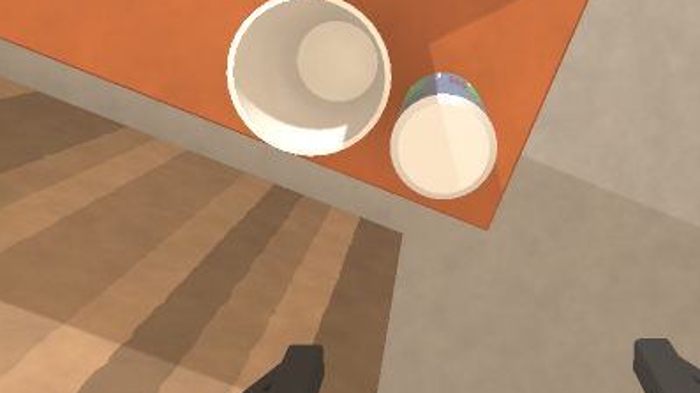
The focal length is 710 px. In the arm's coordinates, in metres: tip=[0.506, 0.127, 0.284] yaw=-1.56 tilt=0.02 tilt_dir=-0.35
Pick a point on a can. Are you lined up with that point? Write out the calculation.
Can: pixel (443, 138)
Where the gripper would land: (455, 156)
Gap right in the picture ~ -0.006 m
Gap up in the picture ~ 0.010 m
Picture right, in the arm's axes = (cos(yaw), sin(yaw)) = (cos(-1.56), sin(-1.56)) = (0.011, -1.000)
Picture up, in the arm's axes = (-sin(yaw), cos(yaw)) = (1.000, 0.011)
Move = gap right * picture right + gap up * picture up = -0.006 * (0.011, -1.000) + 0.010 * (1.000, 0.011) = (0.010, 0.006) m
Target = tip + move = (0.506, 0.127) + (0.010, 0.006) = (0.516, 0.133) m
Distance to move = sqrt(0.010**2 + 0.006**2) = 0.012 m
Lined up (within 0.02 m)? 0.012 < 0.02, so yes
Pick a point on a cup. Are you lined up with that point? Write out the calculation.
Cup: pixel (309, 73)
Where the gripper would land: (455, 156)
Gap right in the picture ~ -0.094 m
Gap up in the picture ~ 0.032 m
Picture right, in the arm's axes = (cos(yaw), sin(yaw)) = (cos(-1.56), sin(-1.56)) = (0.011, -1.000)
Picture up, in the arm's axes = (-sin(yaw), cos(yaw)) = (1.000, 0.011)
Move = gap right * picture right + gap up * picture up = -0.094 * (0.011, -1.000) + 0.032 * (1.000, 0.011) = (0.031, 0.094) m
Target = tip + move = (0.506, 0.127) + (0.031, 0.094) = (0.537, 0.221) m
Distance to move = sqrt(0.031**2 + 0.094**2) = 0.099 m
Lined up (within 0.02 m)? 0.099 >= 0.02, so no
